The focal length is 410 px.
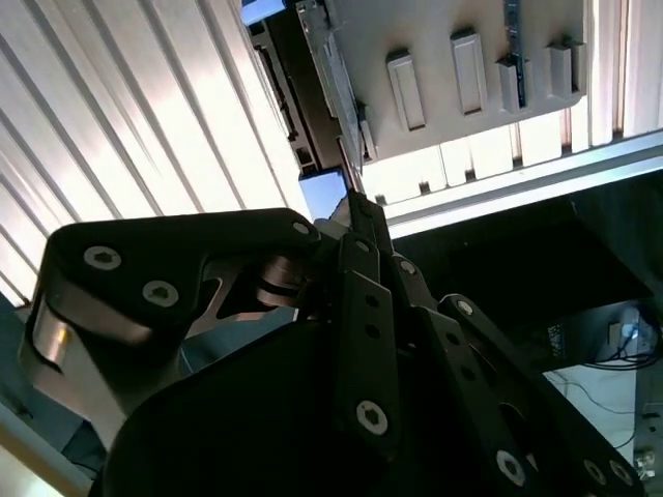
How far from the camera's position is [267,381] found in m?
0.07

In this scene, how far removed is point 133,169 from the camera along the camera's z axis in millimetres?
356

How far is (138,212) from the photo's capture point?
1.248 ft

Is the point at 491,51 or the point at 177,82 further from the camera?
the point at 177,82

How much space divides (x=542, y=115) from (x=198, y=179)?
28.9cm

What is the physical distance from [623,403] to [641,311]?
75.8 cm

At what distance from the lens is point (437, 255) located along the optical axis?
1326 millimetres

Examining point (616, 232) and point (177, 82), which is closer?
point (177, 82)

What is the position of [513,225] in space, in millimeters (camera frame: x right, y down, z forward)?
(564, -64, 1259)

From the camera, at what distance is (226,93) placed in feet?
1.05

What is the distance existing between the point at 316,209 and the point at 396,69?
0.509 feet

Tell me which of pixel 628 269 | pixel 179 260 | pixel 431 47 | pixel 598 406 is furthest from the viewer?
pixel 598 406

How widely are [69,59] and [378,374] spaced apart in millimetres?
355

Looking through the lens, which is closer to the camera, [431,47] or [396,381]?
[396,381]

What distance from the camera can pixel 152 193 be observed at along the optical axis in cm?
36.8

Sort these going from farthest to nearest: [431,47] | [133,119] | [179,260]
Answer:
[133,119] > [431,47] > [179,260]

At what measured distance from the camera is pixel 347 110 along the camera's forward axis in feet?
0.75

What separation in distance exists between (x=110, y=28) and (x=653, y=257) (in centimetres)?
155.6

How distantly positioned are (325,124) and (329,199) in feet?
0.11

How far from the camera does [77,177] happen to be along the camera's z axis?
36.1cm

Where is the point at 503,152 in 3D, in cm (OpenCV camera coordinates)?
(14.4, -7.7, 33.8)

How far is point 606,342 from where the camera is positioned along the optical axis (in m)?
1.01

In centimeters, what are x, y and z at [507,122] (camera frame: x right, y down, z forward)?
(13.8, -9.6, 31.8)
